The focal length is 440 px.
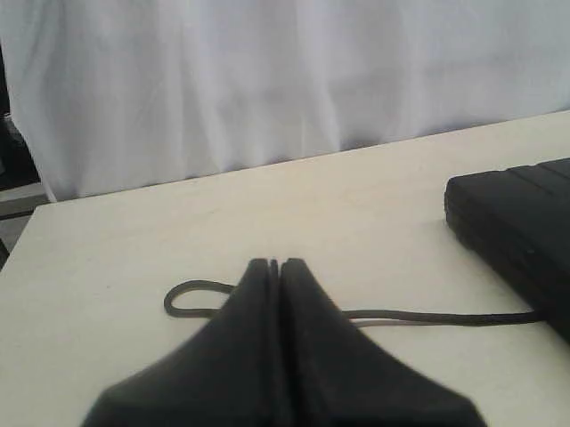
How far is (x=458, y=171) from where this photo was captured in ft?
2.05

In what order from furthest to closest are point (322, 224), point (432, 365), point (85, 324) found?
point (322, 224) → point (85, 324) → point (432, 365)

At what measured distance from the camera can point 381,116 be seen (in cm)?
71.5

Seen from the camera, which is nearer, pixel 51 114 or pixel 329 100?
pixel 51 114

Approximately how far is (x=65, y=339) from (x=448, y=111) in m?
0.64

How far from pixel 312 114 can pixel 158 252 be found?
318 millimetres

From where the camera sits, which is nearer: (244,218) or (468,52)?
(244,218)

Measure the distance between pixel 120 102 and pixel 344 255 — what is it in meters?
0.37

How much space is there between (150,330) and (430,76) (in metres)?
0.55

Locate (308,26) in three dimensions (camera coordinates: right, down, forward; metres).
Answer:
(0.035, -0.234, 0.614)

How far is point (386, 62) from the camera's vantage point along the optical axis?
0.67 meters

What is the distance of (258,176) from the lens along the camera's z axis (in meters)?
0.67

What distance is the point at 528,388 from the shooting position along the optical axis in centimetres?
31.2

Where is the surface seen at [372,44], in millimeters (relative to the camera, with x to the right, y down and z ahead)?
(132, -220, 650)

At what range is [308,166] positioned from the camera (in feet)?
2.25

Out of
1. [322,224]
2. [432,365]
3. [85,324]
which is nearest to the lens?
[432,365]

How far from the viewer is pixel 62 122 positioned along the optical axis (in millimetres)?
597

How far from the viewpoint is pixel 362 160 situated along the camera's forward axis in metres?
0.69

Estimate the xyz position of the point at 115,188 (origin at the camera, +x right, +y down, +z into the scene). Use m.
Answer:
(-0.254, -0.008, 0.665)

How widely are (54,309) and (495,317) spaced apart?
413mm

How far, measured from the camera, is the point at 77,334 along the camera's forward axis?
1.332 ft

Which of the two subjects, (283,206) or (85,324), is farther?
(283,206)

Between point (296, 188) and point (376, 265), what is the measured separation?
208 millimetres
